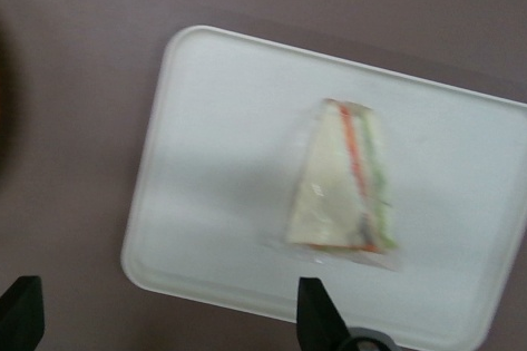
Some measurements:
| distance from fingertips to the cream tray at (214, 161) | 25.8 centimetres |
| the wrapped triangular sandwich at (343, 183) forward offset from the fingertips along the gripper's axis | 25.5 centimetres |
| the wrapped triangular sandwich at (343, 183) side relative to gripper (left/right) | right |
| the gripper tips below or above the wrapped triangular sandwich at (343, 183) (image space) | below |
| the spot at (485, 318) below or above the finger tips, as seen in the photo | below |
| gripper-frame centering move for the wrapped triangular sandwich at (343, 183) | 14.8 centimetres right, 2.9 centimetres down |
